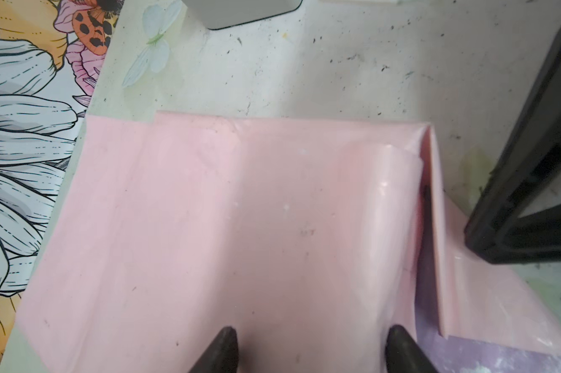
**Which ways, and how much each, should the gripper shift so its fingertips land on the pink paper located at (251, 224) (metres)?**
left: 0.021, then up: 0.028, then forward: 0.025

